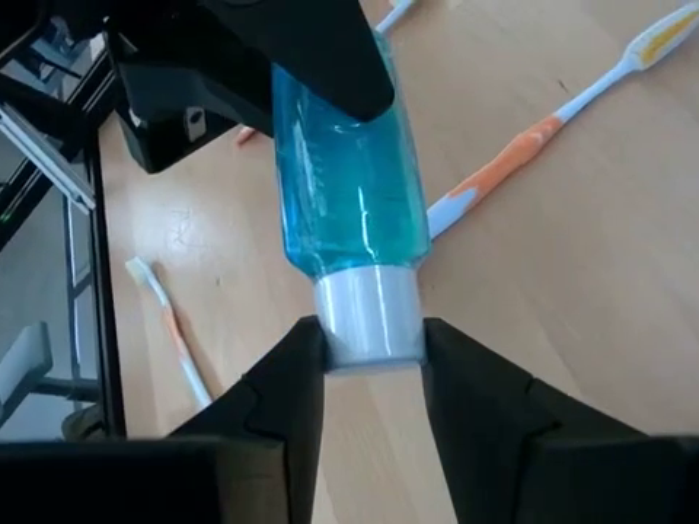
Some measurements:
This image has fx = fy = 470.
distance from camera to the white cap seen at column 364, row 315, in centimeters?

About 9.4 centimeters

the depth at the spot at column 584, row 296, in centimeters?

About 20.3 centimeters

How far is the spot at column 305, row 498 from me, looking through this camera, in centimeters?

About 7.5 centimeters

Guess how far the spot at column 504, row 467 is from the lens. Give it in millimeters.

About 66 millimeters

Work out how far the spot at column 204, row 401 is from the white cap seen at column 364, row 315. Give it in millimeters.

About 266 millimeters

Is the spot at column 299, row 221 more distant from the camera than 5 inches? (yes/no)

No

